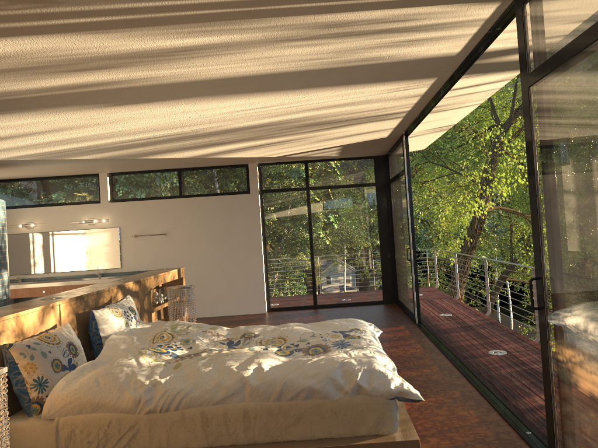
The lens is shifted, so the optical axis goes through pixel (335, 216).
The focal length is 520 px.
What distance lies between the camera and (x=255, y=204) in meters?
8.51

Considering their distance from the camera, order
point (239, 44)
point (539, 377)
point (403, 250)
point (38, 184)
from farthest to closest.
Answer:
1. point (38, 184)
2. point (403, 250)
3. point (539, 377)
4. point (239, 44)

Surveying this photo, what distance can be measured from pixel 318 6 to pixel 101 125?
1.83 meters

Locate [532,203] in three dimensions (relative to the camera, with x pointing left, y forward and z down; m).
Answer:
(-1.03, 2.70, -0.07)

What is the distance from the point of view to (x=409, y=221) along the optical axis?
6765 mm

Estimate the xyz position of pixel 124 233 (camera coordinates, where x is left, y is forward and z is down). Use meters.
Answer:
(3.46, 8.46, 0.28)

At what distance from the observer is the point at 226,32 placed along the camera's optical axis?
2356mm

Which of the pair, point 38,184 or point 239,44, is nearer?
point 239,44

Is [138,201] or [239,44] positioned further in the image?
[138,201]

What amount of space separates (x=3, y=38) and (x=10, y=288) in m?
7.20

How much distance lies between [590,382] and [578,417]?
24 centimetres

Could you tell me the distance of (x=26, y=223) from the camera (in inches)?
332

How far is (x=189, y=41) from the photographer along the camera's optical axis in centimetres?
235

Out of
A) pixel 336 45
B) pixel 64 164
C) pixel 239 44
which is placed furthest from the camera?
pixel 64 164

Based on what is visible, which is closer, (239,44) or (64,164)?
(239,44)

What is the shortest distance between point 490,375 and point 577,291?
2258 millimetres

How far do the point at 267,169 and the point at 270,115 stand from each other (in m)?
4.55

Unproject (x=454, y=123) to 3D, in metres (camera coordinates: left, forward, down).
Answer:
(-1.62, 7.02, -1.26)

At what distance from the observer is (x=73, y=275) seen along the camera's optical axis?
8.42m

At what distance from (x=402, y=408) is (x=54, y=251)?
24.3ft

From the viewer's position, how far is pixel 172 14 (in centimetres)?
206

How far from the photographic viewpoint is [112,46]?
7.32 ft

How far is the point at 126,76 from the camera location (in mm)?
2612
